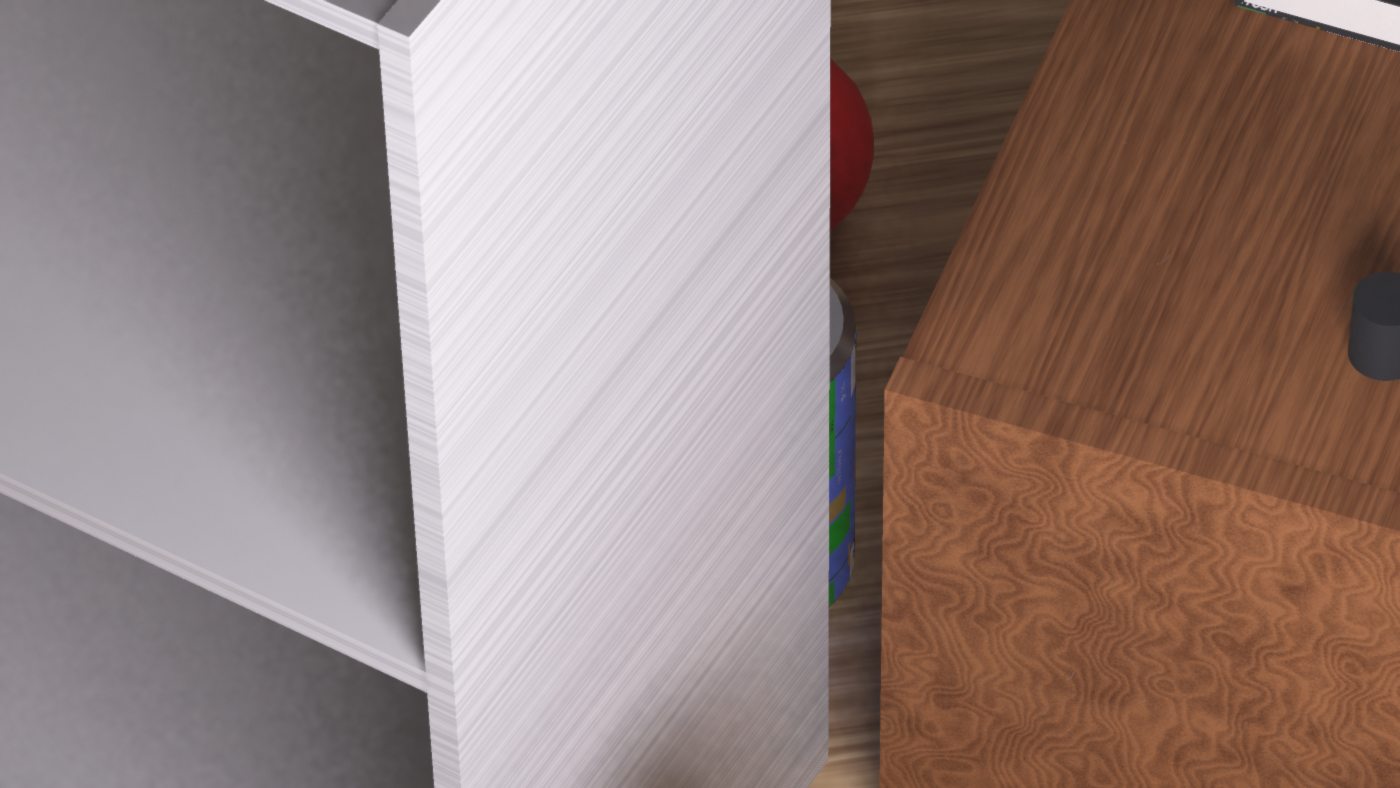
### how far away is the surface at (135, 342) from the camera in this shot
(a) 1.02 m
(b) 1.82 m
b

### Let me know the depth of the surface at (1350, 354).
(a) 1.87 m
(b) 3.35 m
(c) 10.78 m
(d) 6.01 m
a

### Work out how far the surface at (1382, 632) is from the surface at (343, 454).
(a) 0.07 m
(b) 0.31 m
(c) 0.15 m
b

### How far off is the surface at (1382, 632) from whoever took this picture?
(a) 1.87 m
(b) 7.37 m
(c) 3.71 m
a

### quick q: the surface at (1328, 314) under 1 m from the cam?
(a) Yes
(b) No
b

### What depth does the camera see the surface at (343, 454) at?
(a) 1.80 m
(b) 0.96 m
a

